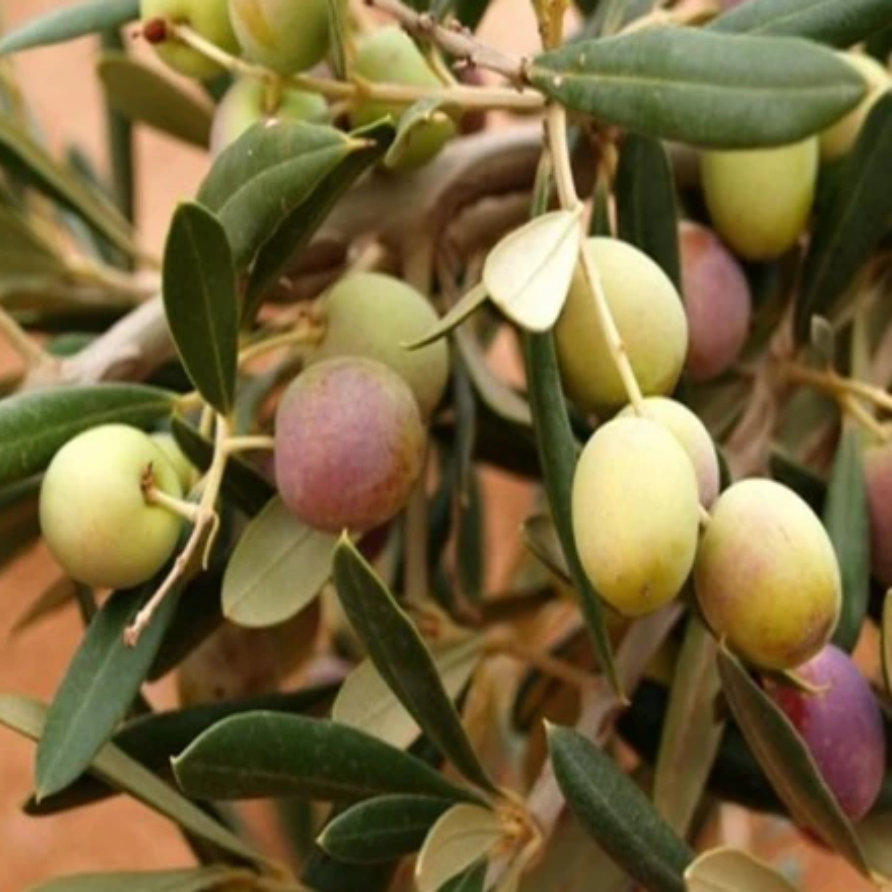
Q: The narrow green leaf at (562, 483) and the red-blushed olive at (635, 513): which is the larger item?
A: the narrow green leaf
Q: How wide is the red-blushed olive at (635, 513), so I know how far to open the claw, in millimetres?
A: ~15mm
